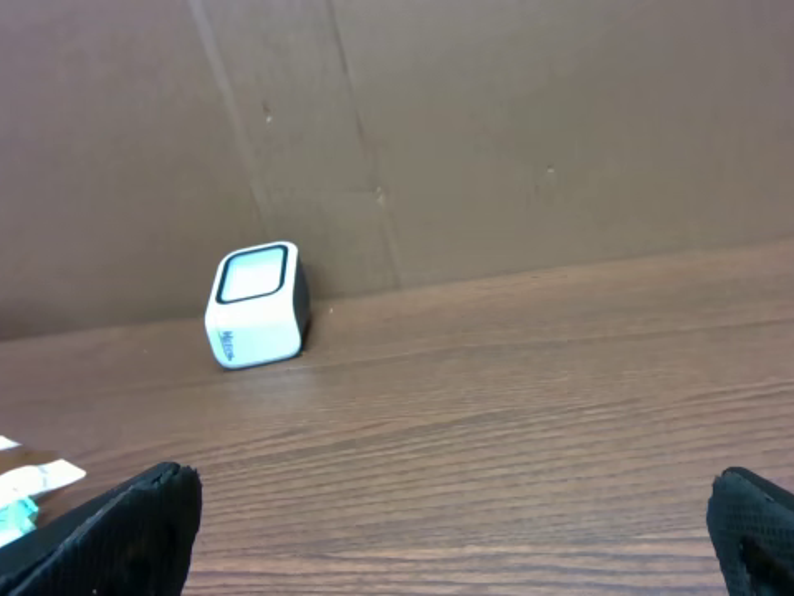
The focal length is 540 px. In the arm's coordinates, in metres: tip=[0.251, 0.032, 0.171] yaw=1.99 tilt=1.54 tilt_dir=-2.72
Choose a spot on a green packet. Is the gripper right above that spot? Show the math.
Green packet: pixel (7, 523)
Where the gripper would land: below the picture
Offset right in the picture: about -0.319 m
Offset up in the picture: about 0.167 m
Picture right, in the arm's axes = (cos(yaw), sin(yaw)) = (cos(1.99), sin(1.99)) = (-0.407, 0.913)
Picture up, in the arm's axes = (-sin(yaw), cos(yaw)) = (-0.913, -0.407)
Move = offset right * picture right + offset up * picture up = -0.319 * (-0.407, 0.913) + 0.167 * (-0.913, -0.407) = (-0.023, -0.359) m
New position = tip + move = (0.251, 0.032) + (-0.023, -0.359) = (0.228, -0.327) m
Length of the move = sqrt((-0.023)^2 + (-0.359)^2) = 0.360 m
Lined up (within 0.02 m)? 0.360 >= 0.02, so no
